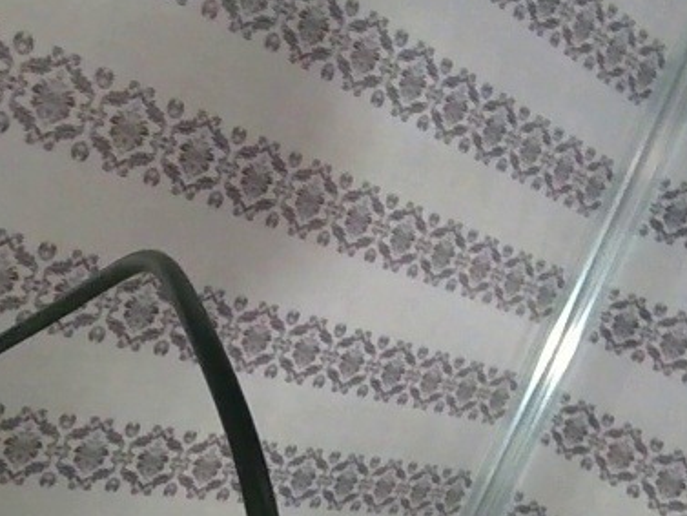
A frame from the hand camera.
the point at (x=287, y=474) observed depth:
72.1 cm
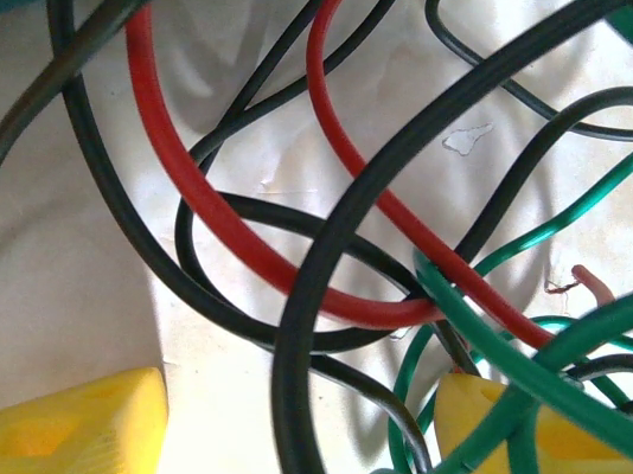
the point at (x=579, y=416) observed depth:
5.7 cm
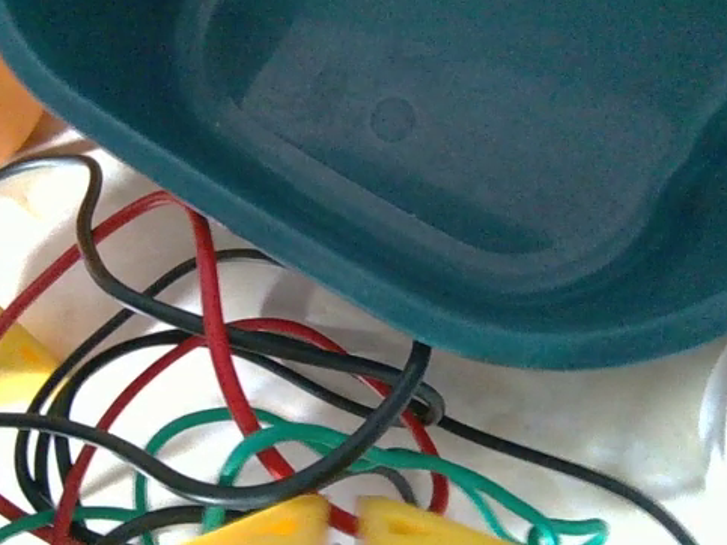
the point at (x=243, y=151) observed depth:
16.0 cm
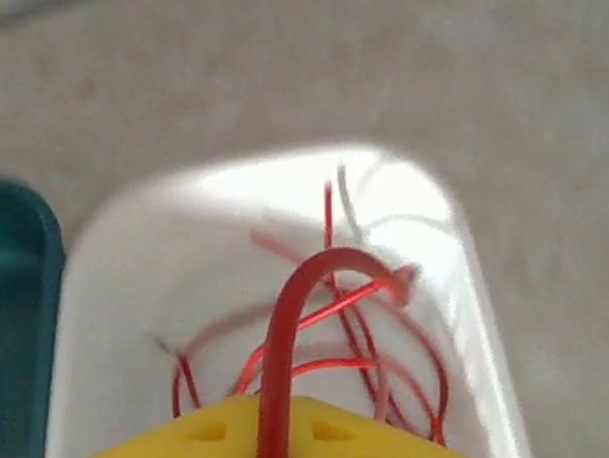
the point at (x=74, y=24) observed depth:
45.9 cm
